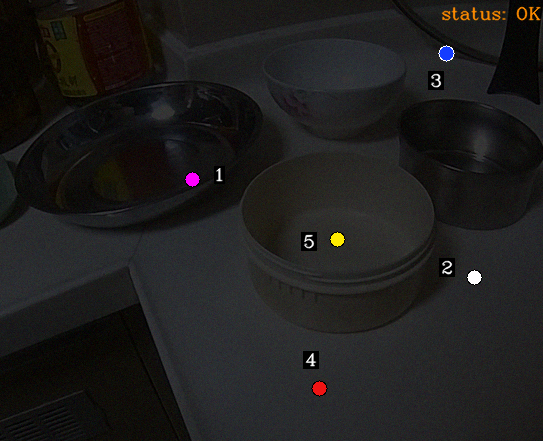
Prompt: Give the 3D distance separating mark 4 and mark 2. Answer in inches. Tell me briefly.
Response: Looks like 5.2 inches.

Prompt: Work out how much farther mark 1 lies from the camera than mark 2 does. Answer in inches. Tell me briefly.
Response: Around 3.1 inches, I think.

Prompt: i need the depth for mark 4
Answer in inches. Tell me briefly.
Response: Roughly 10.3 inches from the viewpoint.

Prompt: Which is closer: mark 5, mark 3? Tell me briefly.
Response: It looks like mark 5 is nearer.

